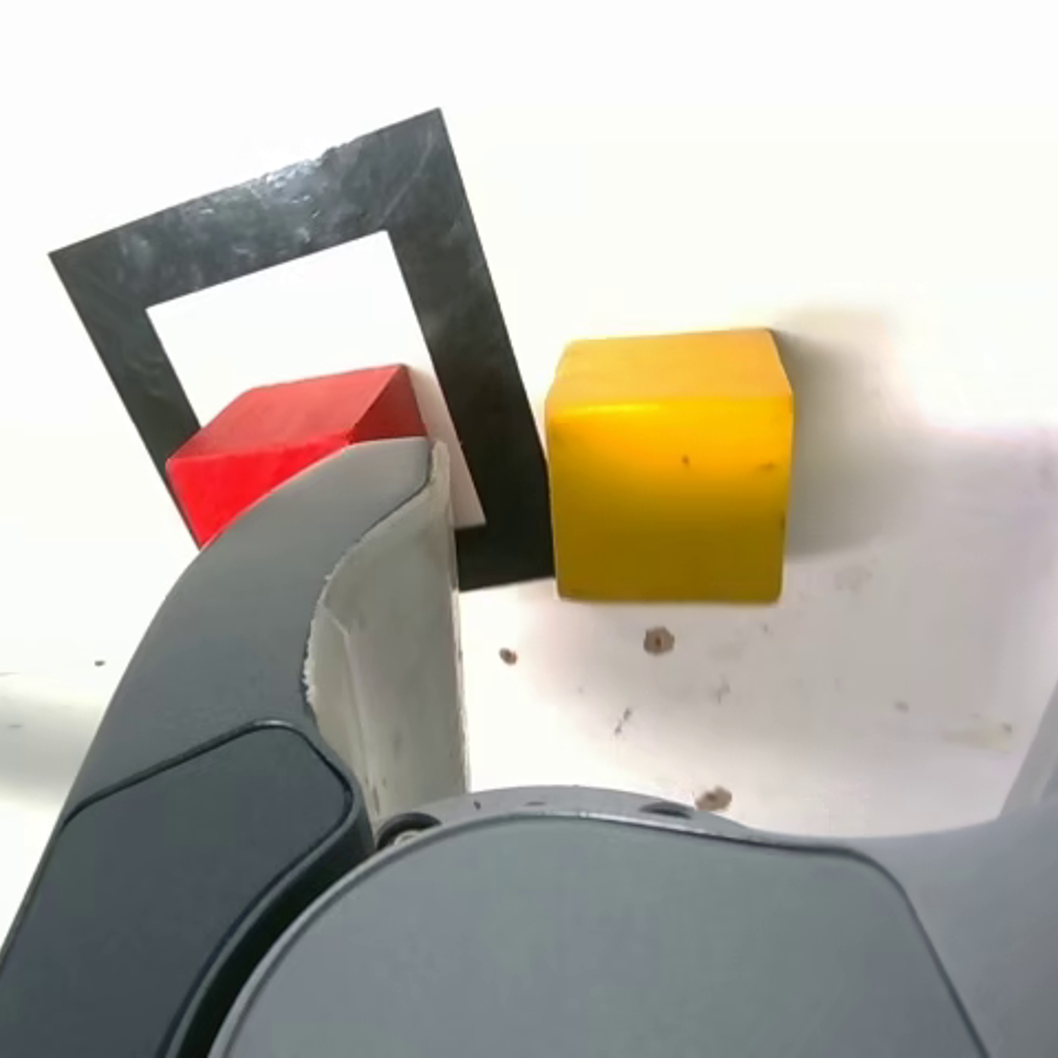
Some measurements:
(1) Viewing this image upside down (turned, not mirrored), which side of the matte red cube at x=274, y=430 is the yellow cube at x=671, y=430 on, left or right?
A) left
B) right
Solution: A
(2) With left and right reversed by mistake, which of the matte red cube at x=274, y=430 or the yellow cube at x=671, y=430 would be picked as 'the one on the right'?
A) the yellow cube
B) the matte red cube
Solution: B
